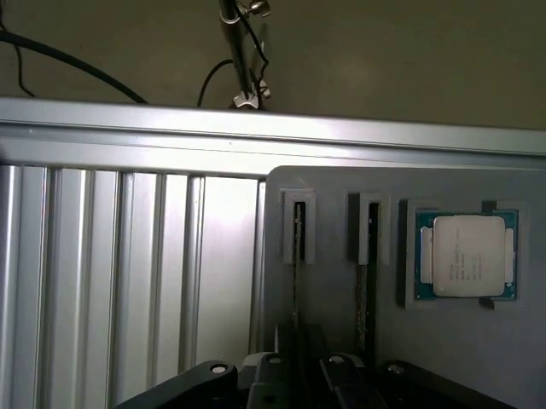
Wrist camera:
I'd like to know the width of the square metal-capped processor at pixel <469, 240>. Give it in cm. A rough figure will do. Digits only.
4
Checking: how far is the square metal-capped processor at pixel <469, 240> from my camera right now? Give it in cm. A rough figure will do. Digits only.
17
